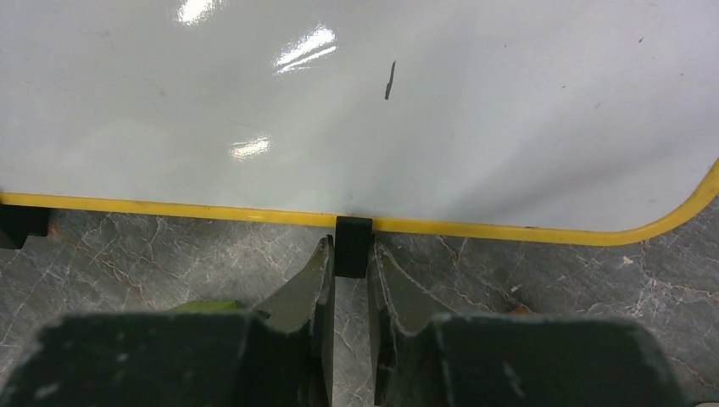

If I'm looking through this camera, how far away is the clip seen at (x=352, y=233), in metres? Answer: 0.139 metres
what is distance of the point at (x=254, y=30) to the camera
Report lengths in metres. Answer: 0.145 metres
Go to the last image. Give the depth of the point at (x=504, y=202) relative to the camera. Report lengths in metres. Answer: 0.150 metres
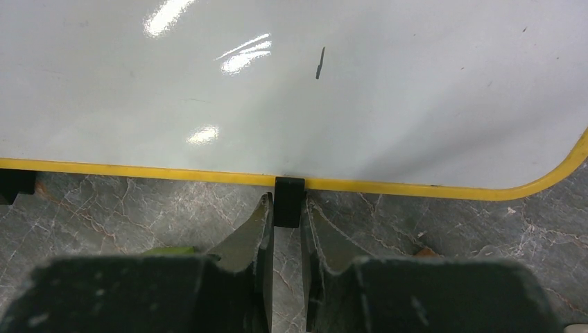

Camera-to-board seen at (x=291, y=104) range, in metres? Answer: 0.150 metres
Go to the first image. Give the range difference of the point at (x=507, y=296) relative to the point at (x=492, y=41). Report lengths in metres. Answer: 0.023 metres
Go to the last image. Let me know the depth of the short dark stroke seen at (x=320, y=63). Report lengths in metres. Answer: 0.140 metres
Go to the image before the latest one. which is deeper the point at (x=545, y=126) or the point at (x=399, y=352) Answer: the point at (x=545, y=126)
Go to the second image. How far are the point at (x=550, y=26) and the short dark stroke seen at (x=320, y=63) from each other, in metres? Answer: 0.102 metres
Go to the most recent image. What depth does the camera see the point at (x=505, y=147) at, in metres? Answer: 0.148 metres
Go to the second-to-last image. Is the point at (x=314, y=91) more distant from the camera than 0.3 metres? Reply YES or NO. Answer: NO
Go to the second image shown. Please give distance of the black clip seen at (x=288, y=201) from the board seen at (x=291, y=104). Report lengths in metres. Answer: 0.048 metres
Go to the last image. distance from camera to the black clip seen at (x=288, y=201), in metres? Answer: 0.143 metres
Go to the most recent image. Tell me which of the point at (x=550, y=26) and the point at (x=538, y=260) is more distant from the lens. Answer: the point at (x=538, y=260)
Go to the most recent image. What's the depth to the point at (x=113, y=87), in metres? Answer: 0.160 metres
